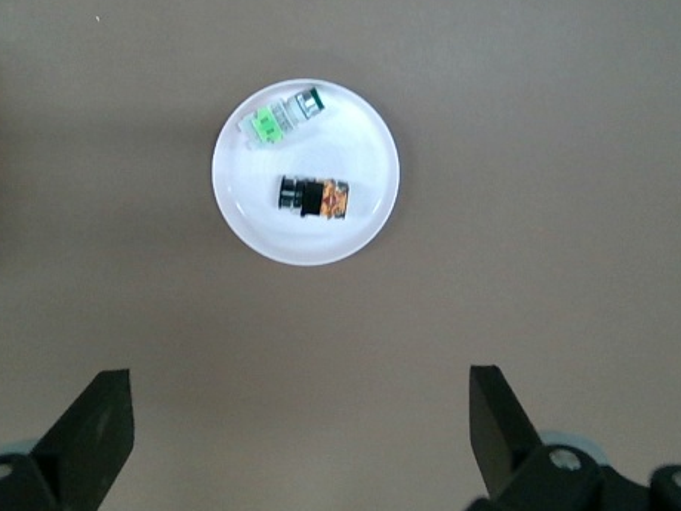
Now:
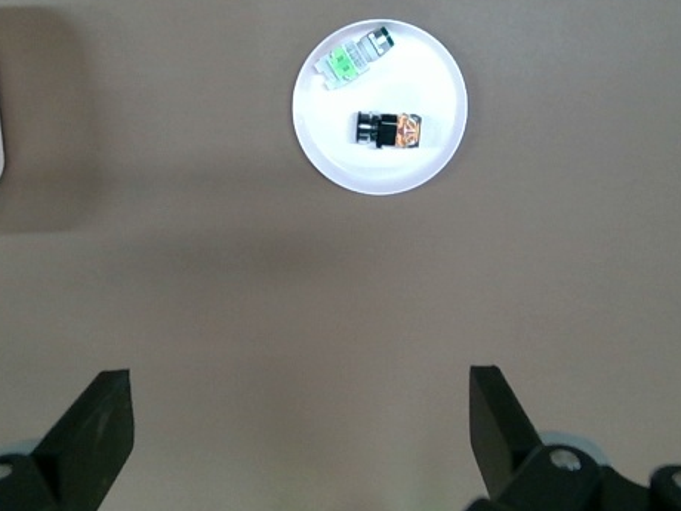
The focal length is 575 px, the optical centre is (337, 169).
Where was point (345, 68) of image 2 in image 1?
[270, 131]
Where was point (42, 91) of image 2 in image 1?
out of view
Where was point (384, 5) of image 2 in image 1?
[316, 63]
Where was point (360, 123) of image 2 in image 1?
[283, 189]
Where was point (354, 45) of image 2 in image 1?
[281, 106]
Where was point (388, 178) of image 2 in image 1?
[312, 247]
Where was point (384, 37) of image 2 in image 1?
[313, 100]
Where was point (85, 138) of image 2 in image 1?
out of view
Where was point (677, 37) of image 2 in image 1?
[623, 119]
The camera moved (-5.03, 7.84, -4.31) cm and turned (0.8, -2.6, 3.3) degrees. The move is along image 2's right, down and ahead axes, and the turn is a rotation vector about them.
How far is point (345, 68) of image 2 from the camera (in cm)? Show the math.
Match in image 1: (270, 131)
Lens distortion: small
With the camera's turn undone = (270, 131) rotated by (-0.8, 2.6, -3.3) degrees = (295, 142)
Disparity in y = 142 - 68 = 74 px
Pixels from centre = 142 - 169 = -27 px
Depth = (focal length * move down - pixels from centre * move ahead) / disparity = (575 * 7.84 - (-27) * (-4.31)) / 74 = (4508 - 116.37) / 74 = 4391.63 / 74 = 59.3 cm
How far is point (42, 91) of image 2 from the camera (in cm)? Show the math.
Match in image 1: out of view, so can't triangulate
Depth: about 64.5 cm
